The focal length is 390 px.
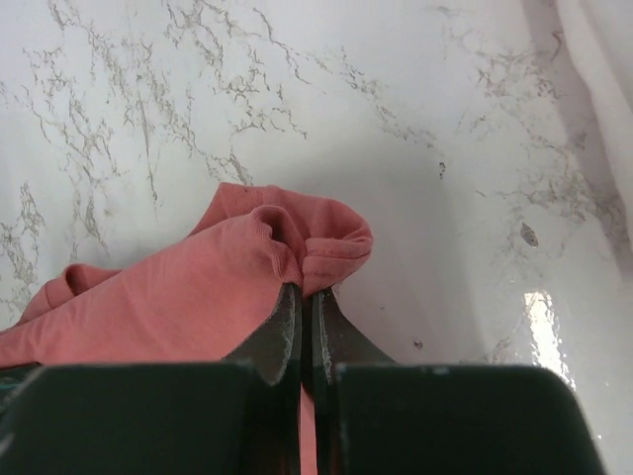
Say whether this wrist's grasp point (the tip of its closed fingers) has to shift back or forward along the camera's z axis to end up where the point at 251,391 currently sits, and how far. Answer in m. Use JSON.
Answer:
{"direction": "back", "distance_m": 0.111}

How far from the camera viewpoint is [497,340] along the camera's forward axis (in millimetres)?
197

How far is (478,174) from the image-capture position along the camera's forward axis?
0.661 feet

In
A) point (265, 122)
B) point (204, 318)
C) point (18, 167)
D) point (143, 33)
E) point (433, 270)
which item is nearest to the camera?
point (204, 318)

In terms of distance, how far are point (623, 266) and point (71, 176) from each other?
1.264ft

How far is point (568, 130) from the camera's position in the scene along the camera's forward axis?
0.186 m

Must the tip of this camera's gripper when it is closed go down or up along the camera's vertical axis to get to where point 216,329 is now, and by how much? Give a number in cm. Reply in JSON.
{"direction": "down", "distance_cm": 2.0}

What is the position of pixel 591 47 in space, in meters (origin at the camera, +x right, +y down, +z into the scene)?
(0.105, -0.072, 0.145)

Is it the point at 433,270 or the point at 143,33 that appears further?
the point at 143,33

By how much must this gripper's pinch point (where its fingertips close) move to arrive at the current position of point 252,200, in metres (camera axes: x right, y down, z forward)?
(-0.024, -0.037, 0.014)

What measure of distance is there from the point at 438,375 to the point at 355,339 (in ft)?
0.191

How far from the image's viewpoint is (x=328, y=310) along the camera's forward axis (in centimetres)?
11.2

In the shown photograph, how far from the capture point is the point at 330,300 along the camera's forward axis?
4.86 inches

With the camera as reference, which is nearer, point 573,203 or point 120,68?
point 573,203

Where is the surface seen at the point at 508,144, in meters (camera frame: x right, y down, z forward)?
(0.099, -0.048, 0.196)

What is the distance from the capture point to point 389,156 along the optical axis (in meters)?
0.220

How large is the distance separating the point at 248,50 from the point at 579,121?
19.8cm

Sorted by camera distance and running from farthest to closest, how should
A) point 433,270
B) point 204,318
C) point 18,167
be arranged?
point 18,167, point 433,270, point 204,318

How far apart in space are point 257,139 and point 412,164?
0.103 m

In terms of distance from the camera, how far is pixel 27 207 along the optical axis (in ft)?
1.147

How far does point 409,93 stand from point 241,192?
0.116 m

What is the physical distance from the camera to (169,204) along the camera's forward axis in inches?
11.14

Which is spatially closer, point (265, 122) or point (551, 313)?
point (551, 313)

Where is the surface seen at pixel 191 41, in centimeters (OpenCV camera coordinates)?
(-8.9, -14.2, 27.6)

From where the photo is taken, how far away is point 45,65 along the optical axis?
1.116 ft

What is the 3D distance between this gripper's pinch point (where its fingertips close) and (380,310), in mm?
85

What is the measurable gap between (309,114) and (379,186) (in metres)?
0.065
